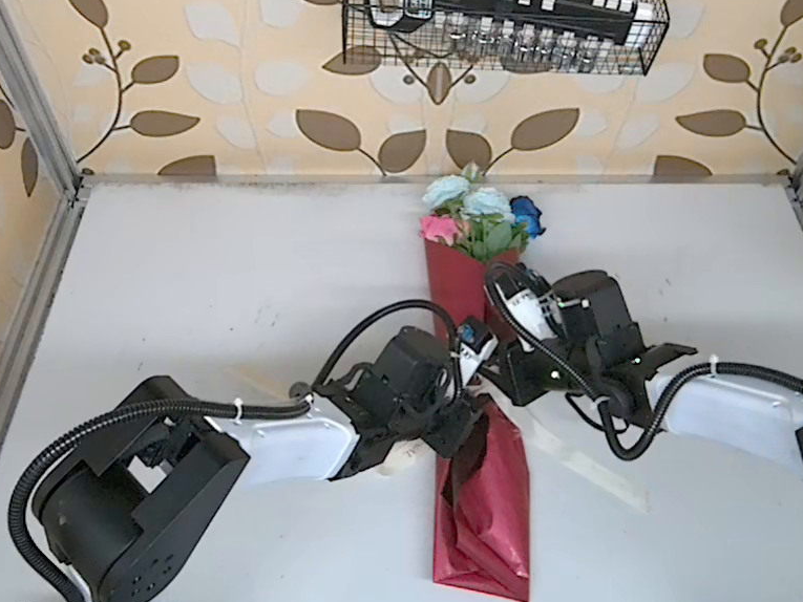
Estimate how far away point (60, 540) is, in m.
0.494
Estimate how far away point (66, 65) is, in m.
1.114
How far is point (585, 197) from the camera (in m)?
1.215
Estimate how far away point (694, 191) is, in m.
1.223
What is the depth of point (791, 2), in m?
1.021
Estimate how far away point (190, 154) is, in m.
1.237
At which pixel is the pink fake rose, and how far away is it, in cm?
(439, 229), 109.2 cm
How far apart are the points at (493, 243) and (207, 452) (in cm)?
66.8
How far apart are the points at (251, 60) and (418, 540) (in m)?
0.676
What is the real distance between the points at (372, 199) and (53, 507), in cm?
76.3
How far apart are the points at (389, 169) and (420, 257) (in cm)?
22.8
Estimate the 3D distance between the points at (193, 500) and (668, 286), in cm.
81.5
